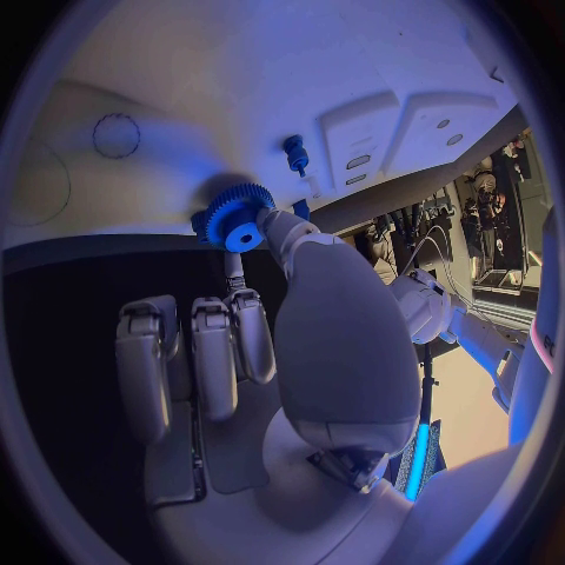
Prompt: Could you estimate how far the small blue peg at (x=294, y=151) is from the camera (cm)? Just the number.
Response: 9.0

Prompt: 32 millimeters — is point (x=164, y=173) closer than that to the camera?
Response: Nope

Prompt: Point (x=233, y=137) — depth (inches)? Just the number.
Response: 2.9

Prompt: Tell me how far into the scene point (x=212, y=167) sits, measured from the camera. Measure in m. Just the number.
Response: 0.090

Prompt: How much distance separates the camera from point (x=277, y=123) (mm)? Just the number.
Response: 73

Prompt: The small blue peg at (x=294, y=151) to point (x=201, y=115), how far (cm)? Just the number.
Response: 6.0

